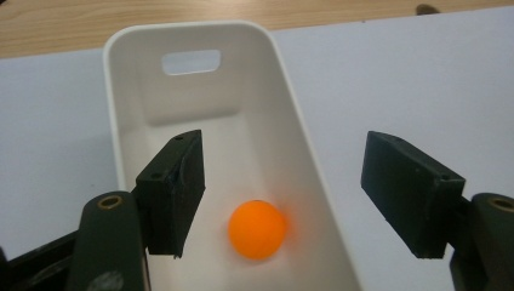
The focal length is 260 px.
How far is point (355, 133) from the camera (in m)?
0.269
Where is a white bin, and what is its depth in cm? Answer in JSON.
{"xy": [233, 101], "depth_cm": 22.9}
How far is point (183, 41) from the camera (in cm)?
16.8
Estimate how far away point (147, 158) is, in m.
0.211
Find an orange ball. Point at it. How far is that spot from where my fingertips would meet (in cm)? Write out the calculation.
Where the fingertips would meet: pixel (280, 150), depth ≈ 11.2 cm
Orange ball: pixel (257, 221), depth ≈ 19.6 cm
Forward = object depth - fingertip depth = 19.6 - 11.2 = 8.4 cm
Right of the fingertips ≈ -1.0 cm
Down from the fingertips ≈ 5.4 cm
Straight-line distance = √(forward² + right² + down²) = √(8.4² + (-1.0)² + 5.4²) = 10.0 cm
